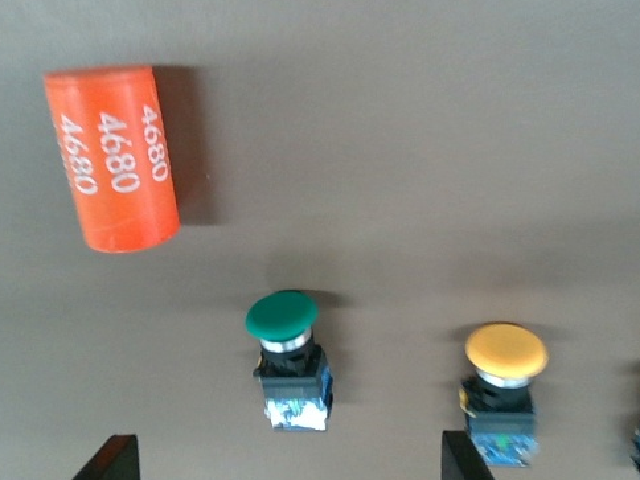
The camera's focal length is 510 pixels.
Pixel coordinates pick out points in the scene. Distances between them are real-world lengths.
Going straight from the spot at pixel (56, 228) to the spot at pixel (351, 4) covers 20.2 cm.
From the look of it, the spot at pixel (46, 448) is 37.3 cm from the camera.
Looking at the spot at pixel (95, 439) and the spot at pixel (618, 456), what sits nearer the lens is the spot at pixel (618, 456).
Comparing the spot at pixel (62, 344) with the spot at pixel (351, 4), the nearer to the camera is the spot at pixel (351, 4).
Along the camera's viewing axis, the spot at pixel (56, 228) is 29.3 cm out.
